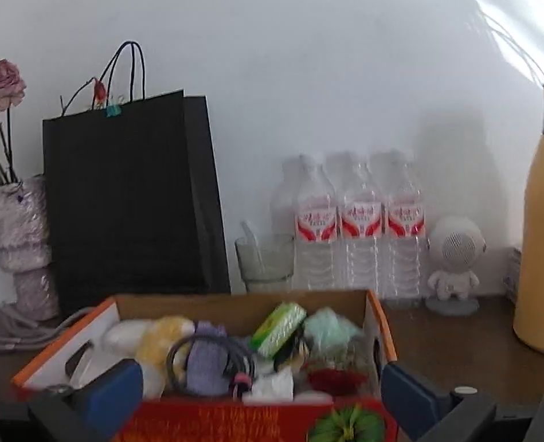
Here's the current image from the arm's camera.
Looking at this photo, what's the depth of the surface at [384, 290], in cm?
That's 59.8 centimetres.

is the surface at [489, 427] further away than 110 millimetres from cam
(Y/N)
N

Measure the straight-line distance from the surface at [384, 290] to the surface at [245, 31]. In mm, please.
Roughly 435 millimetres.

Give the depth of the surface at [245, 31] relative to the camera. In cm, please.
About 59.6 centimetres.

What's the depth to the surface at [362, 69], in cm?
I'd estimate 58.2 centimetres.

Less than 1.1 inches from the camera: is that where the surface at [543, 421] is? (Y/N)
N

